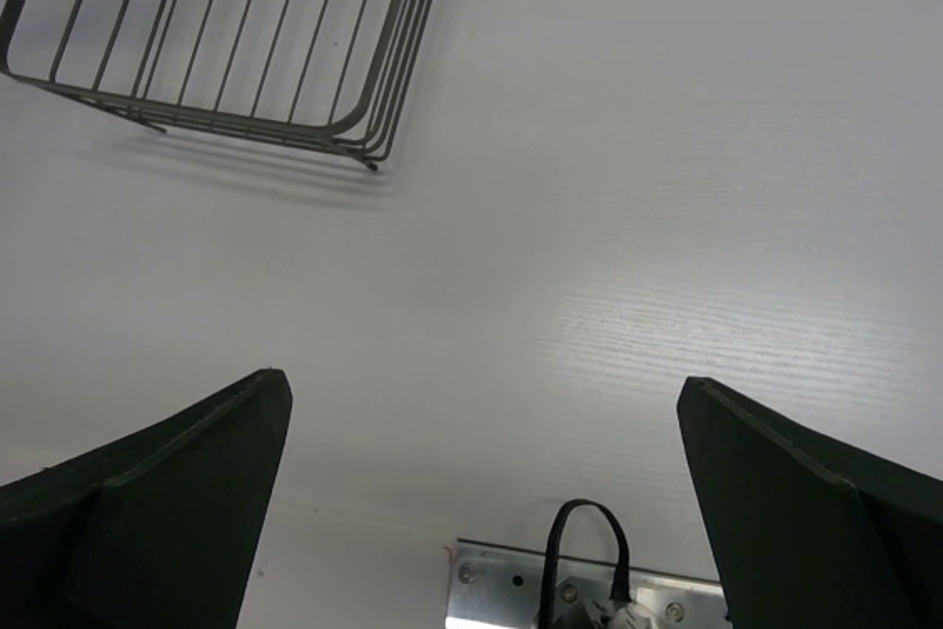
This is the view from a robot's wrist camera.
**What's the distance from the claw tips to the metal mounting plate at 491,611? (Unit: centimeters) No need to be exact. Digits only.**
27

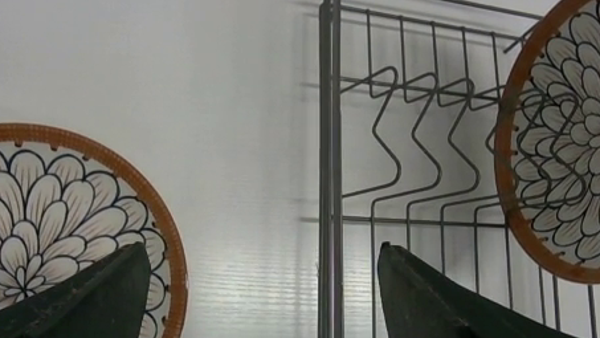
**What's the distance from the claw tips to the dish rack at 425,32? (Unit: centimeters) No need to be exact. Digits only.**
37

